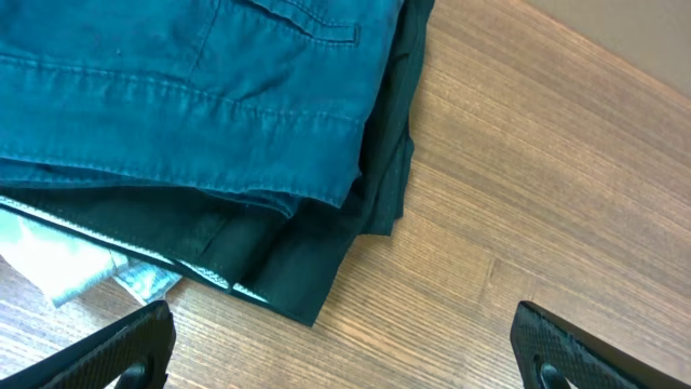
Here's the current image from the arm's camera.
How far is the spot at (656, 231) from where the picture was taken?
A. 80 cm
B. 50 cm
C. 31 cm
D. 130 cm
C
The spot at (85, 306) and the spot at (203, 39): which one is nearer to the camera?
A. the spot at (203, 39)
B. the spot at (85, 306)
A
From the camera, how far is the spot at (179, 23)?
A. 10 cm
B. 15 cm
B
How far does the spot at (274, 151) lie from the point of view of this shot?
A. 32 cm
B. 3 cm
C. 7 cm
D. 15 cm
D
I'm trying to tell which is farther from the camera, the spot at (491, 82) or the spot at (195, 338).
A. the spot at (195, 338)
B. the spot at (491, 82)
B
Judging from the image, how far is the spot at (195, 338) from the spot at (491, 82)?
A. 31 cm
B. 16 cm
A
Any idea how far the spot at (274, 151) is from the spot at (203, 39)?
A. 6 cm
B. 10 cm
A
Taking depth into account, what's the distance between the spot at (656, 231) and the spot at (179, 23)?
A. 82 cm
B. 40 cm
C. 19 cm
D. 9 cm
B
